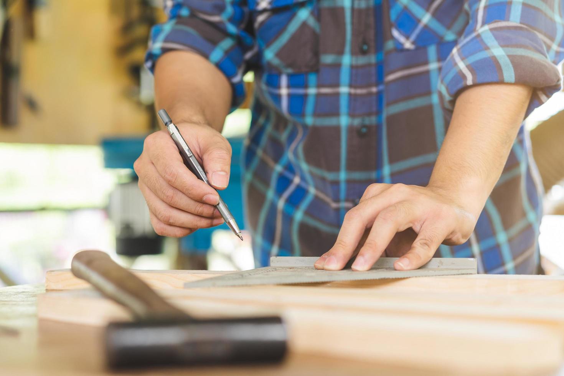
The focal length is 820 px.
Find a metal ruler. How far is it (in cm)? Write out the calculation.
Position in the image: (313, 274)
Edges: (184, 286), (475, 265)
Span in the image = √((475 − 184)² + (286 − 265)²) = 292 px
Physical span ≈ 25.0 cm
Depth = focal length × physical span ÷ span in the image = 820 × 25.0 ÷ 292 = 70.2 cm
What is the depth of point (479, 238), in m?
0.993
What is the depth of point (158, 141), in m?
0.865
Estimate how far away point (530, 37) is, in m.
0.863
